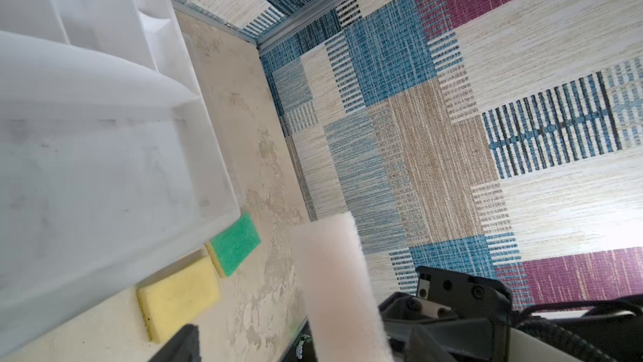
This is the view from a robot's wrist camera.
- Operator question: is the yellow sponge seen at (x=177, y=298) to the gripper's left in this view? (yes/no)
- yes
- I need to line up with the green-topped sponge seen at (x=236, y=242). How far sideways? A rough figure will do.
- 13 centimeters to the left
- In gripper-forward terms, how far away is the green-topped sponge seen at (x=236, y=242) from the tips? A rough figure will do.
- 34 centimeters
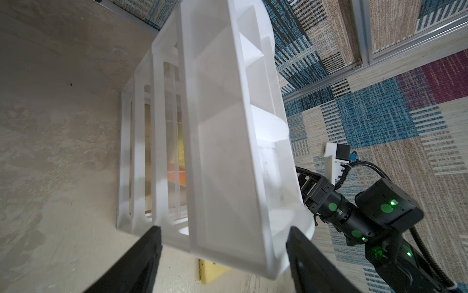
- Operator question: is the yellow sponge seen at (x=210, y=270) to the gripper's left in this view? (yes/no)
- yes
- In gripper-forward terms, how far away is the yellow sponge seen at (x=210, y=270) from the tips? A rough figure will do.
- 12 centimeters
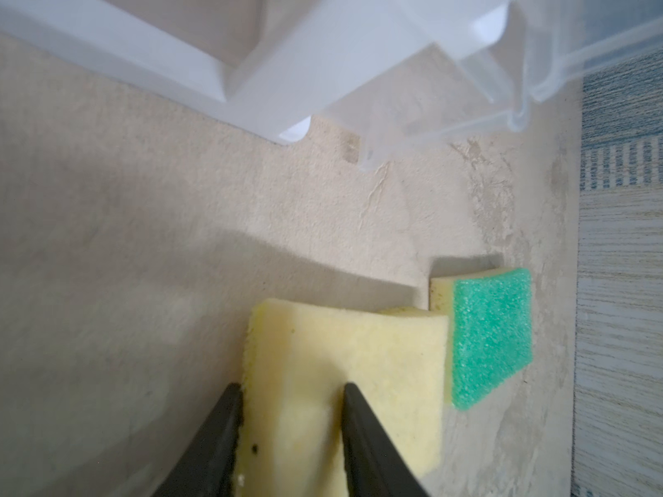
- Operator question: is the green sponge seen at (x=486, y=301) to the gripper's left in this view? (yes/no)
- no
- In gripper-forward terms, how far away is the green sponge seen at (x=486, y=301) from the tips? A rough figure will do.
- 8 centimeters
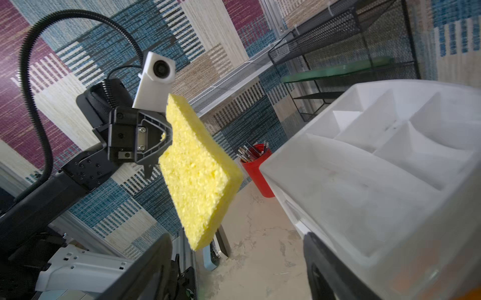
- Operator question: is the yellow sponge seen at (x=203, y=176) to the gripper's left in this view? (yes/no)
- yes
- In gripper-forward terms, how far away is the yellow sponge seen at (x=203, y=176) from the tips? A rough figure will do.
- 4 centimeters
